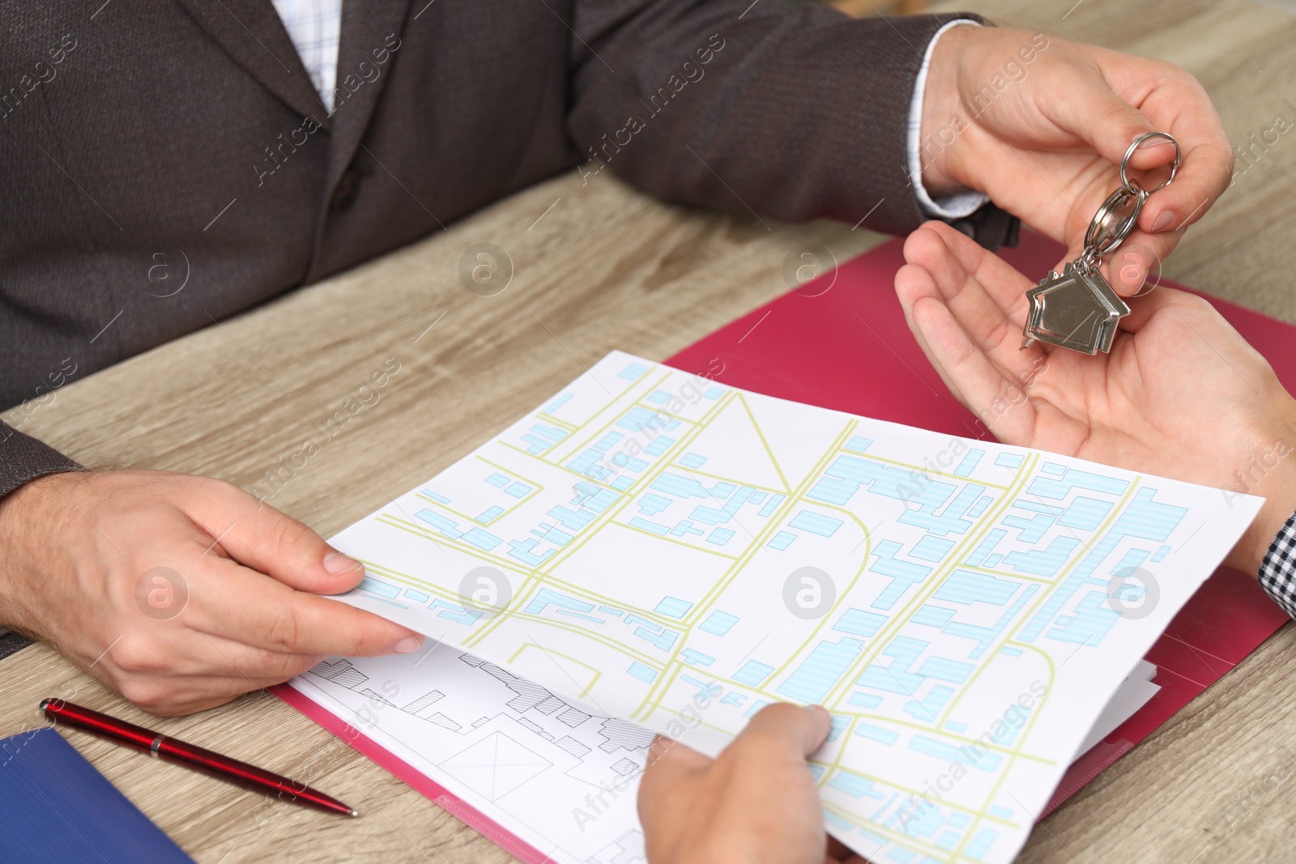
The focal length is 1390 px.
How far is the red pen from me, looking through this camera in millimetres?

Around 465 mm.

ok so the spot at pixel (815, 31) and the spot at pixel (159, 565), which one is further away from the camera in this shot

The spot at pixel (815, 31).

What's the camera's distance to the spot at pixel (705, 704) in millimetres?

Around 449 mm.

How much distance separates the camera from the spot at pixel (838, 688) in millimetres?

Around 449 mm.

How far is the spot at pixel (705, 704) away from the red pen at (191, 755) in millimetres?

Around 173 mm.

